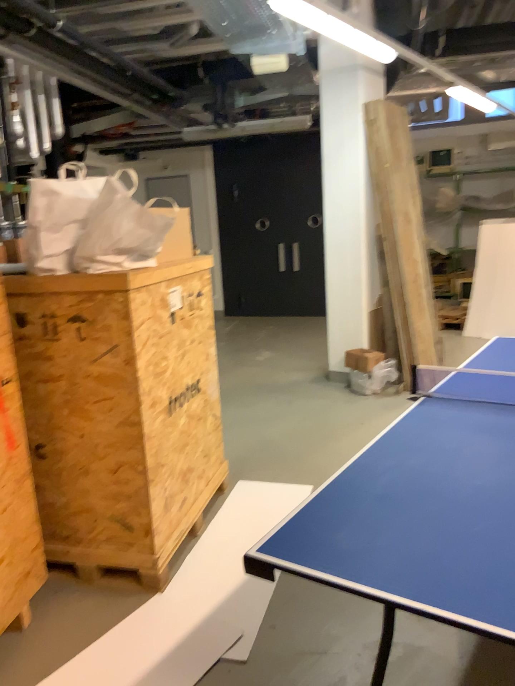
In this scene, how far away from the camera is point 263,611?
2.28 meters

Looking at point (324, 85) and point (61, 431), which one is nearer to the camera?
point (61, 431)

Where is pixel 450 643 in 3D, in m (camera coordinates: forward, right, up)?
(2.05, 0.69, -1.10)

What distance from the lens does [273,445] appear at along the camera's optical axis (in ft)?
13.3

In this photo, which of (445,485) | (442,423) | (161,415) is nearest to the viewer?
(445,485)

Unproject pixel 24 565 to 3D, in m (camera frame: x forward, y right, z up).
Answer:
(2.35, -0.95, -0.95)

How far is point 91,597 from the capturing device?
2.46 meters

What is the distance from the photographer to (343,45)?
371 centimetres

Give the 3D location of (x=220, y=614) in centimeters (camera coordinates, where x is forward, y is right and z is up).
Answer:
(229, -15, -111)

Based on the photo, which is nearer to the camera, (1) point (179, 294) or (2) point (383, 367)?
(1) point (179, 294)

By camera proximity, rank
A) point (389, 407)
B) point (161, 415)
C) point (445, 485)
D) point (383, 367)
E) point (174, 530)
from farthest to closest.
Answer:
point (383, 367) → point (389, 407) → point (174, 530) → point (161, 415) → point (445, 485)

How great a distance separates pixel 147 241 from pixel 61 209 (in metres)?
0.36

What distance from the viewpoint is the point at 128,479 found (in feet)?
7.84

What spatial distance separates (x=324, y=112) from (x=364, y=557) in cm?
440

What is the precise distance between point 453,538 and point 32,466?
184 centimetres

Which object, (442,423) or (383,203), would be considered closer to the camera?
(442,423)

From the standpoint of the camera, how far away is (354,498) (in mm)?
1641

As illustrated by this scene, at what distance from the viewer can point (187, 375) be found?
290 cm

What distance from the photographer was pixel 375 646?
81.0 inches

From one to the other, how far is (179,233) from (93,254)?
68 centimetres

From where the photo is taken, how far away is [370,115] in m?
4.84

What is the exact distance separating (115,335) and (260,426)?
2.33 m

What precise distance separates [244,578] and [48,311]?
1.41 metres
